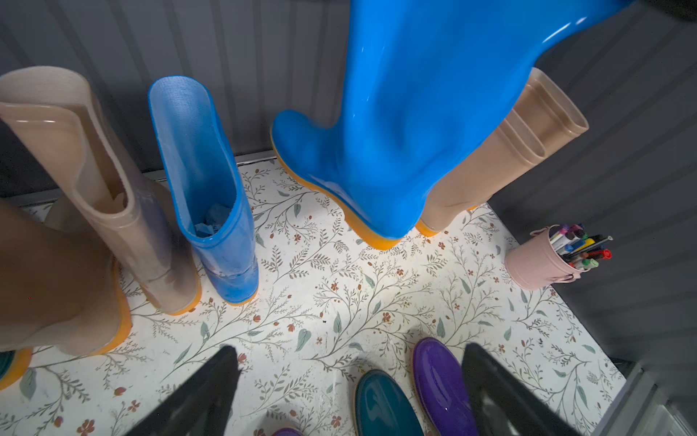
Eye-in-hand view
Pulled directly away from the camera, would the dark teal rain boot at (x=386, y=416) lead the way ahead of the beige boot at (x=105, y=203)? Yes
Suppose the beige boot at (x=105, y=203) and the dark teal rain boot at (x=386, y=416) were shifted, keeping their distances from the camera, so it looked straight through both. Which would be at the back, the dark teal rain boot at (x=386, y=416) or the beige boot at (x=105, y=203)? The dark teal rain boot
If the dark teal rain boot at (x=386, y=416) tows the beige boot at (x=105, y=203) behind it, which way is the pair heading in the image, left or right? Right
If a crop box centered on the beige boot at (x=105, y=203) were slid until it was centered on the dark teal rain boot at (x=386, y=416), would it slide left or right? Right
